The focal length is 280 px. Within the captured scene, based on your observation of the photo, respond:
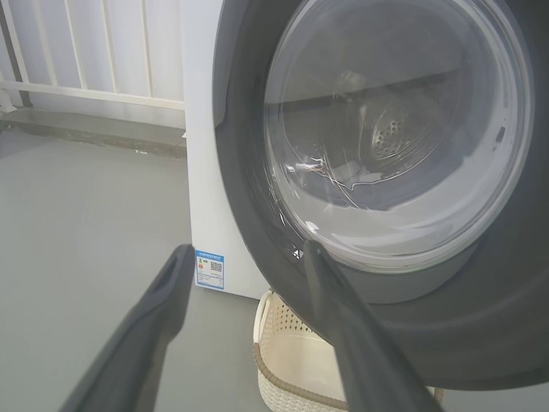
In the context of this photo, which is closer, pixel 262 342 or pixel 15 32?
pixel 262 342

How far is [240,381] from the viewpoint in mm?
502

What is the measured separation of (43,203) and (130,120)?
2.079ft

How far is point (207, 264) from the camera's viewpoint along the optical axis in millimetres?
629

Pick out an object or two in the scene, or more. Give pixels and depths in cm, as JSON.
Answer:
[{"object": "blue label sticker", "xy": [210, 269], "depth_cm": 63.6}]

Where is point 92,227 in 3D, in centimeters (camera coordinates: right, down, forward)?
(-56.7, 6.7, 83.3)

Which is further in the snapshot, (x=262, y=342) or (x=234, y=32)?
(x=262, y=342)

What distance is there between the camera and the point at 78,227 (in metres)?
0.824

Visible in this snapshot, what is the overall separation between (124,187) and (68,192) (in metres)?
0.199

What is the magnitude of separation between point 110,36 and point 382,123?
4.178ft

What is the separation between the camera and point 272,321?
57.1 centimetres

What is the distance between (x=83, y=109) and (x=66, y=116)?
10.3 cm

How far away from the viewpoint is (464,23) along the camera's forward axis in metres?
0.373

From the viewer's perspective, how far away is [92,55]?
120.7 centimetres

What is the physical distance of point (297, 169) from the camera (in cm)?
49.9

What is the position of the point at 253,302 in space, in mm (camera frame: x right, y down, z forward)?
(-51, 238, 675)

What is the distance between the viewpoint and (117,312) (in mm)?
594

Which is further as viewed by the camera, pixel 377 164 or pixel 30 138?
pixel 30 138
